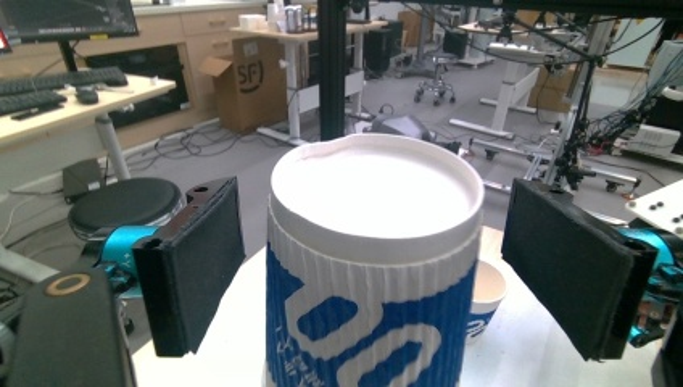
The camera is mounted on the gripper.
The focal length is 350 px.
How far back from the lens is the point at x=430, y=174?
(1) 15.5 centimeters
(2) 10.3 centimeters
(2) 10.3 centimeters
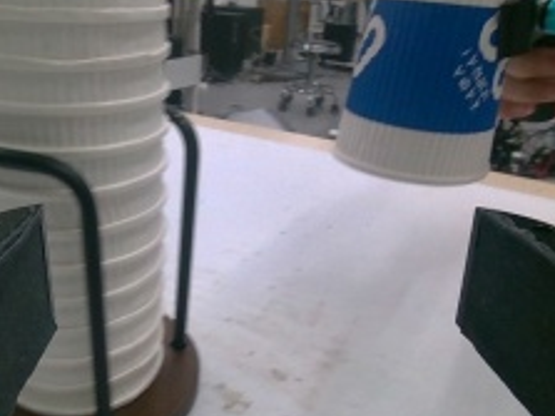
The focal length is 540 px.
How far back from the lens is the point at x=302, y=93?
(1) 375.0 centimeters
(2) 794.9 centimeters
(1) 375.0 centimeters
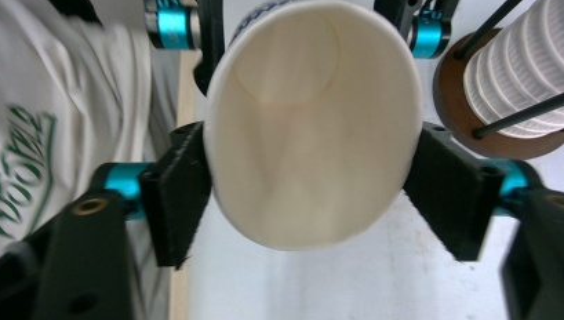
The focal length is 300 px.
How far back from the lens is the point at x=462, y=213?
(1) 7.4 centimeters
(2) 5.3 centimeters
(1) 7.4 centimeters
